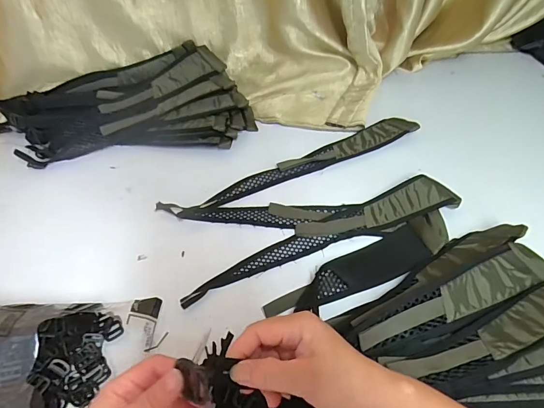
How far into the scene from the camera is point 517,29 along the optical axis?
91.5 centimetres

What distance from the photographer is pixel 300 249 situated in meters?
0.610

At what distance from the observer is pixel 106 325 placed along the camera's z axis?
54.1 centimetres

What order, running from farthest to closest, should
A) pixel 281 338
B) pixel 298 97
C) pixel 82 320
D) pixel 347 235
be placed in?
pixel 298 97 > pixel 347 235 > pixel 82 320 > pixel 281 338

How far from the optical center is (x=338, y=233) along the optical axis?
0.619 meters

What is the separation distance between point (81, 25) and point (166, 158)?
0.353 meters

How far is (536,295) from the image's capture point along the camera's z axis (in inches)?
18.18

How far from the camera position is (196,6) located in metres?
0.819

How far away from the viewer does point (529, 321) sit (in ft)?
1.414

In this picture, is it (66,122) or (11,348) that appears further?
(66,122)

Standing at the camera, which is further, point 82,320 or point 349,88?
point 349,88

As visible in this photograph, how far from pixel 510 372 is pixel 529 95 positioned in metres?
0.727

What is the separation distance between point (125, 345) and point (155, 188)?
0.293 meters

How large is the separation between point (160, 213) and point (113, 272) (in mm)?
129

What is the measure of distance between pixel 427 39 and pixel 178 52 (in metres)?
0.596

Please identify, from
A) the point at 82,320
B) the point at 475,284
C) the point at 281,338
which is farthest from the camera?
the point at 82,320

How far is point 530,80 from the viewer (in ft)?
2.854

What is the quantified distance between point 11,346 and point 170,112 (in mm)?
515

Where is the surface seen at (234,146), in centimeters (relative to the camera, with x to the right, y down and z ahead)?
(-7.8, -11.9, 77.3)

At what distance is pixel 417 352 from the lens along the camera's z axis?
446 mm

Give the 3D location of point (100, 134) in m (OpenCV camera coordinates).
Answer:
(-0.361, -0.146, 0.784)

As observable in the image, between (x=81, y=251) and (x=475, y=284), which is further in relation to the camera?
(x=81, y=251)

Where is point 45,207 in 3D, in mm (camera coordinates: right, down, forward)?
(-428, 7, 701)
